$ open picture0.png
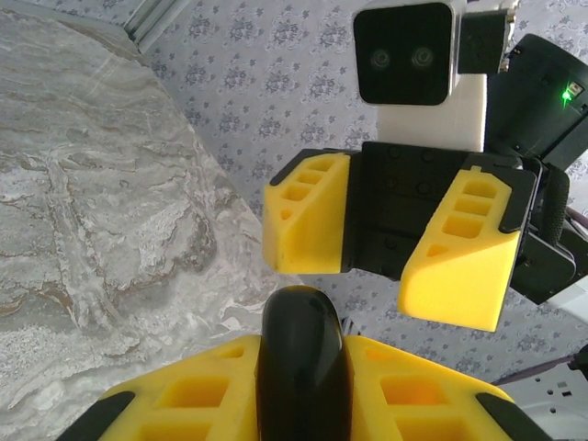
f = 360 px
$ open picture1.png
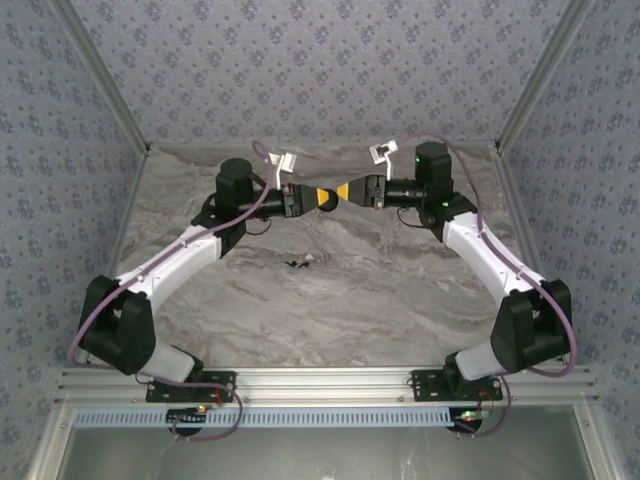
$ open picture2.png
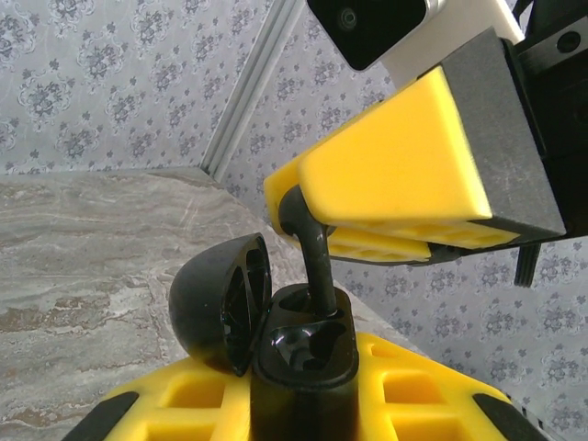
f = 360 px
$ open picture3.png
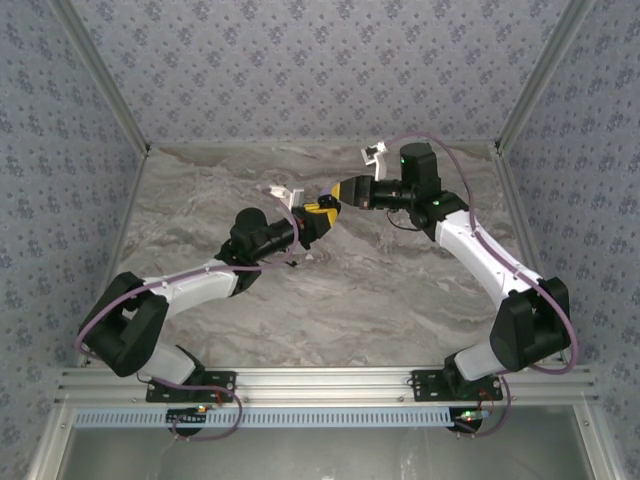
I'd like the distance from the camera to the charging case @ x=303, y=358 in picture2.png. 7.5 cm
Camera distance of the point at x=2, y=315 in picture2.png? 31.3 cm
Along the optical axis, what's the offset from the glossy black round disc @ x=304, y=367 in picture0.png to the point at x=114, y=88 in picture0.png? 47.0 cm
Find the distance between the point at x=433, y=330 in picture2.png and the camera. 67.6 cm
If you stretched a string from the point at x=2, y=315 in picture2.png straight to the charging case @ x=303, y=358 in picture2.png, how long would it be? 35.7 cm
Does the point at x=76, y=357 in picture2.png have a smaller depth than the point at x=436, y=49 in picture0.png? no
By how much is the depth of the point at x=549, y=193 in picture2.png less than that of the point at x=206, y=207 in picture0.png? 48.8 cm
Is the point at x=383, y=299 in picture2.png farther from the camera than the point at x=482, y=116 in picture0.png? yes
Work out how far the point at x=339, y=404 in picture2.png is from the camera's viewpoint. 6.0 cm
